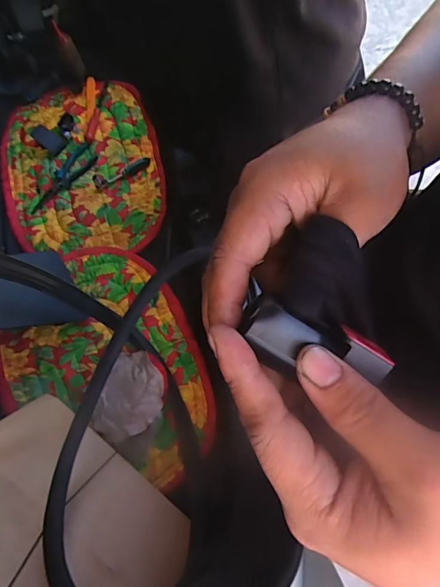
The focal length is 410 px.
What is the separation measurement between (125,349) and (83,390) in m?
0.106

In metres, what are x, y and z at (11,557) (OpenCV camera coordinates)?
(-0.273, 0.345, 0.536)

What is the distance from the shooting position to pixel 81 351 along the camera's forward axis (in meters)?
0.785

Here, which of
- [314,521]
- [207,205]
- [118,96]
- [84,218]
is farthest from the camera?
[118,96]

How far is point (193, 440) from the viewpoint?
2.347ft

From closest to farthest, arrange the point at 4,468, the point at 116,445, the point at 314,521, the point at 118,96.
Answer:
the point at 314,521
the point at 4,468
the point at 116,445
the point at 118,96

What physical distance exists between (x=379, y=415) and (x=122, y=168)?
87.1 centimetres

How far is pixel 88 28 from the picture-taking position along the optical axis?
1.064 metres

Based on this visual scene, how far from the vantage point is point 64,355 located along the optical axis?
781mm

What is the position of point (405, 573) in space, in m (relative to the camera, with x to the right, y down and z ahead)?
(0.062, 0.094, 0.137)

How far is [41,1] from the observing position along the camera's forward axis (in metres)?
1.037

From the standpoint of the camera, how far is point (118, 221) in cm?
87.5

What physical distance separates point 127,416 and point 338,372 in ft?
2.002

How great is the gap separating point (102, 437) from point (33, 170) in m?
0.608

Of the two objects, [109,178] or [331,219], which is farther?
[109,178]

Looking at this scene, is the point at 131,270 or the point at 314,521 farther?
the point at 131,270

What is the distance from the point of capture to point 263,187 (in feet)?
0.601

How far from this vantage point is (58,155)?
93.2cm

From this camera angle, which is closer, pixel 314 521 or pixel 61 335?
pixel 314 521

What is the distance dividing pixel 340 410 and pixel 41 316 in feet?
2.209

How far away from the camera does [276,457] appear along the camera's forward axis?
0.517 feet

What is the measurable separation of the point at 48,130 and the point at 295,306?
3.104 ft

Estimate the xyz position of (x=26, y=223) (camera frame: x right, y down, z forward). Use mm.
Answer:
(-416, -151, 882)
